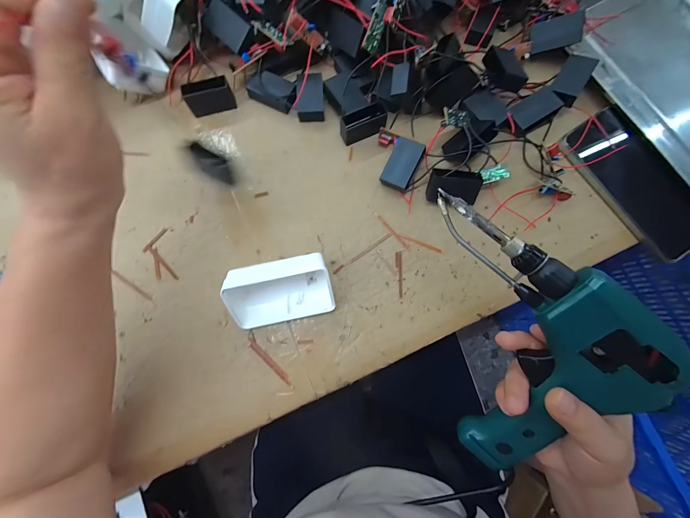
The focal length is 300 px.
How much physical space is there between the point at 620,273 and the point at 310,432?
119.1 cm

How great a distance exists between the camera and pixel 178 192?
1.040 feet

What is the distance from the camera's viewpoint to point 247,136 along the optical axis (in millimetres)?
328

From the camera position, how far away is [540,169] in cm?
31.3

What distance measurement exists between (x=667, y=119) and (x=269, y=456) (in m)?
0.66

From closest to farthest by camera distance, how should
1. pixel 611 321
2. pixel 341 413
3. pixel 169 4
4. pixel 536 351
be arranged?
pixel 611 321, pixel 536 351, pixel 169 4, pixel 341 413

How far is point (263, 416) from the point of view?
272mm

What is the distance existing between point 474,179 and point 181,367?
13.07 inches

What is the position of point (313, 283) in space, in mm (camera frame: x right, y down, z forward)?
(-30, 24, 286)

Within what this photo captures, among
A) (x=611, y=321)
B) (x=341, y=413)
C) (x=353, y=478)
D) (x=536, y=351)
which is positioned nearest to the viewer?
(x=611, y=321)

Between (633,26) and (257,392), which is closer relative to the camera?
(257,392)

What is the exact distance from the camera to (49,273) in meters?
0.17

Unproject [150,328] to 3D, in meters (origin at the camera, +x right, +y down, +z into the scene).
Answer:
(-0.188, 0.067, 0.288)

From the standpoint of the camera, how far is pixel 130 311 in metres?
0.29

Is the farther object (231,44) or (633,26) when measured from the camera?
(633,26)

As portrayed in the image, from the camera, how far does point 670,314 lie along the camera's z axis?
976 millimetres

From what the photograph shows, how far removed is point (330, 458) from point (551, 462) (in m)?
0.31

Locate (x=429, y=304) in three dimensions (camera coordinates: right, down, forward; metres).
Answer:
(0.084, 0.045, 0.294)

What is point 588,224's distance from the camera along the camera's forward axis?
1.018 ft

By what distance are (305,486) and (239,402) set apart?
0.821 ft

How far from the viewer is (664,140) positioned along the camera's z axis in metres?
0.32

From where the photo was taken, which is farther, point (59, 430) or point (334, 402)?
point (334, 402)

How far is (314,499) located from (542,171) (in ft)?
1.45
